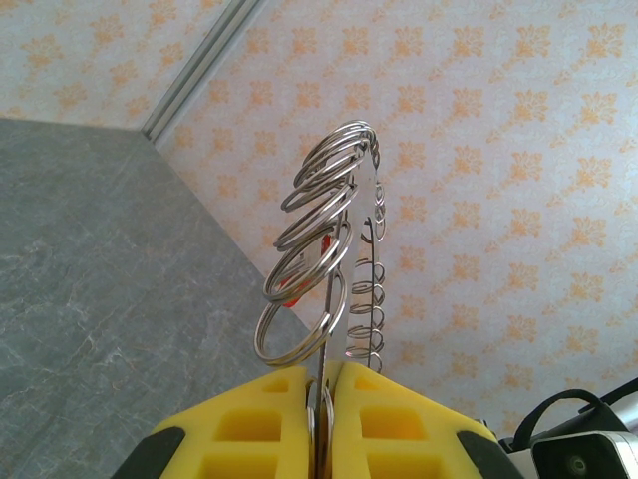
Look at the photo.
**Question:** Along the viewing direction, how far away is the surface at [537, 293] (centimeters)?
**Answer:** 66.7 cm

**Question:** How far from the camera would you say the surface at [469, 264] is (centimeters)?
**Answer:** 69.5 cm

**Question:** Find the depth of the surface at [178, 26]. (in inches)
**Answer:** 26.5 in

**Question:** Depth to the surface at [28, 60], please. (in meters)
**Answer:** 0.528 m

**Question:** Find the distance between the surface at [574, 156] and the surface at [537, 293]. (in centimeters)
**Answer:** 23.3 cm

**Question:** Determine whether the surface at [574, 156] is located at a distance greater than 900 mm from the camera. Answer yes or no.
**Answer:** no

